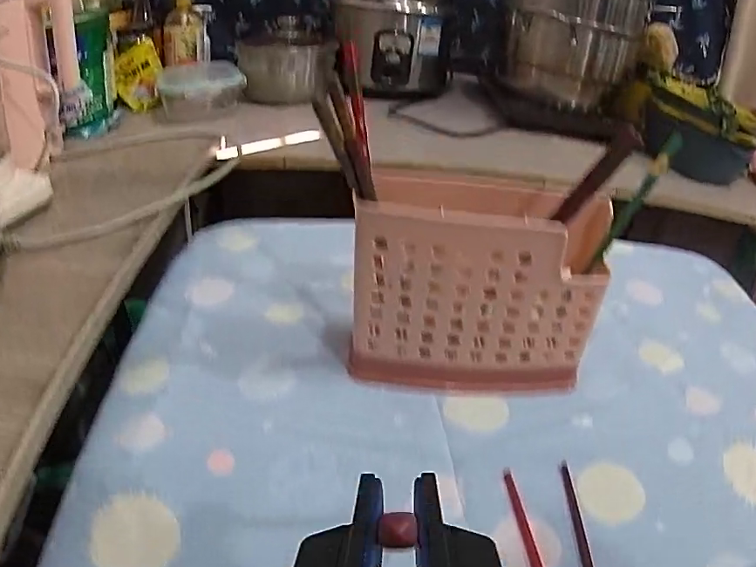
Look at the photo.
The width across the pink perforated utensil basket works out to 178 millimeters.
The direct distance between the pink perforated utensil basket near (x=466, y=292) and the red chopstick near (x=524, y=524) works out to 158 millimeters.
